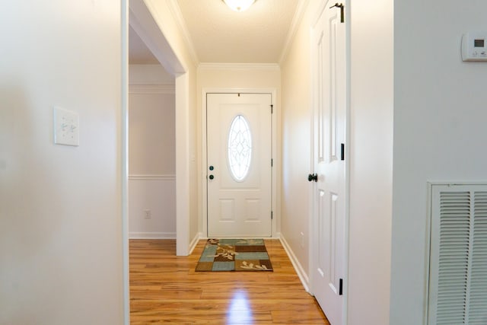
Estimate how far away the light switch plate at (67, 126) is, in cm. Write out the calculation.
Opposite edges: (66, 109), (66, 145)
Actual size ~ 12.8 cm
Apparent size = 145 - 109 = 36 px
Focal length ~ 260 px
Distance = focal length * actual size / apparent size = 260 * 12.8 / 36 = 92.4 cm
